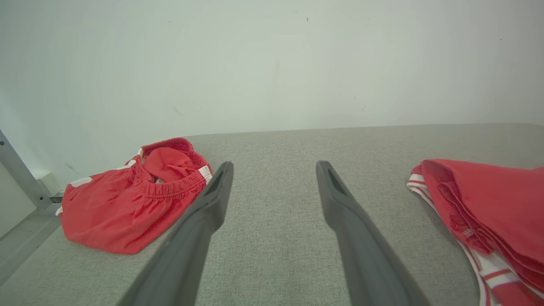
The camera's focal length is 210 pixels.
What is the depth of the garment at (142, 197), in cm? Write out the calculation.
Real span ≈ 20.0 cm
Edge pixels: (66, 236), (208, 165)
Span in pixels = √((208 − 66)² + (236 − 165)²) = 159 px
Distance = focal length × real span ÷ span in pixels = 210 × 20.0 ÷ 159 = 26.4 cm
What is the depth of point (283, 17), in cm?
52.7
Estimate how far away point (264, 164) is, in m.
0.351
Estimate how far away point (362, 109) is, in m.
0.641
